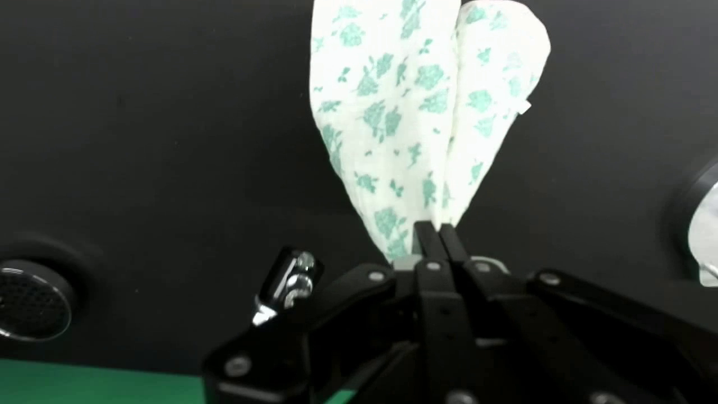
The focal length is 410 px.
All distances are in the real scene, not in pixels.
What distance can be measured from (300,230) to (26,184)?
0.825 ft

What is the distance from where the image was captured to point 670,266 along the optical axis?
47.1 cm

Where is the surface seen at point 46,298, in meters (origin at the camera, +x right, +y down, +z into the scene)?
(-0.303, 0.091, 0.397)

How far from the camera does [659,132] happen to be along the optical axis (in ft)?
1.275

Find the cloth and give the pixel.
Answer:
[387,112]

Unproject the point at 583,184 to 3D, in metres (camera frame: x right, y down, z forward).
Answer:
(0.222, -0.020, 0.410)

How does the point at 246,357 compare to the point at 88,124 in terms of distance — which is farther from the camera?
the point at 88,124

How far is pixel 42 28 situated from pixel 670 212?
59.7 centimetres

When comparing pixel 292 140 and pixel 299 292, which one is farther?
pixel 292 140

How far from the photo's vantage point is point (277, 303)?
0.261 meters

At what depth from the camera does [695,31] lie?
34.6 centimetres

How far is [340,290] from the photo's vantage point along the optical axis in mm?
113

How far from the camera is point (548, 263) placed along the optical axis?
45.6cm

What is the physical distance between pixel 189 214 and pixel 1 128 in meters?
0.165

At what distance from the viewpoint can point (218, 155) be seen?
372mm

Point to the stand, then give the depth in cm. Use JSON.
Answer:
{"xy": [289, 275], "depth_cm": 26.0}

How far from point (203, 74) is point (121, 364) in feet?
1.222

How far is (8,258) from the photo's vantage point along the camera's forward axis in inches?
16.28

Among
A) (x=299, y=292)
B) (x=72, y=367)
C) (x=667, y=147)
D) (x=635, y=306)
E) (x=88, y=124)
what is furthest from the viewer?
(x=72, y=367)
